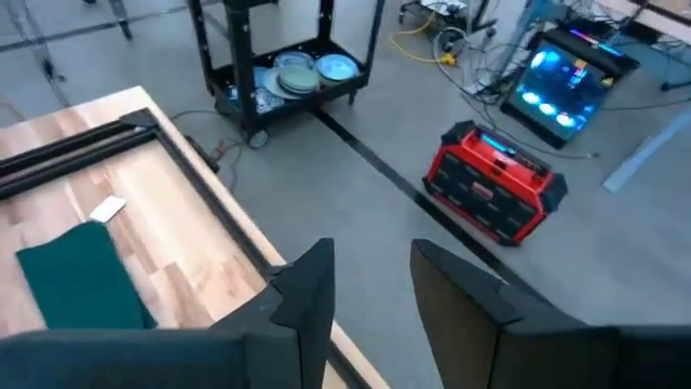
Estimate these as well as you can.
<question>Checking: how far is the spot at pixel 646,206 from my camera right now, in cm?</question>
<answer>Around 194.0 centimetres</answer>
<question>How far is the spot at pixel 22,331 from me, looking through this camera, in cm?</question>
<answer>Around 48.4 centimetres</answer>
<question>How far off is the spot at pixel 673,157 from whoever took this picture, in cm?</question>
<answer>Around 225.1 centimetres</answer>
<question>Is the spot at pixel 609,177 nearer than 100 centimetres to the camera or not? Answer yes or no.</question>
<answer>No</answer>
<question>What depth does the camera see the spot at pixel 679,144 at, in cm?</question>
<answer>Around 234.4 centimetres</answer>
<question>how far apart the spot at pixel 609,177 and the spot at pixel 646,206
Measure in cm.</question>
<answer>Around 23.5 centimetres</answer>
